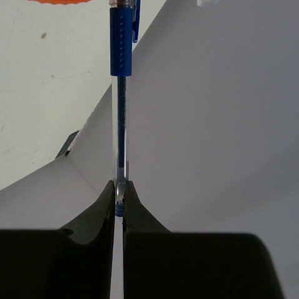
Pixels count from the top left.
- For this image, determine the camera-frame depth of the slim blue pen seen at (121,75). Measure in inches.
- approximately 4.2 in
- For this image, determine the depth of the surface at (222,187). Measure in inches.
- approximately 19.3 in
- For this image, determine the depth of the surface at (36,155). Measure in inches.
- approximately 19.1 in
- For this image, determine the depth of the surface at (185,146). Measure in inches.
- approximately 19.5 in
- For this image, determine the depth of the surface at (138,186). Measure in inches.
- approximately 23.8 in
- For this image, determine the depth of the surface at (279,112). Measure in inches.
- approximately 15.4 in
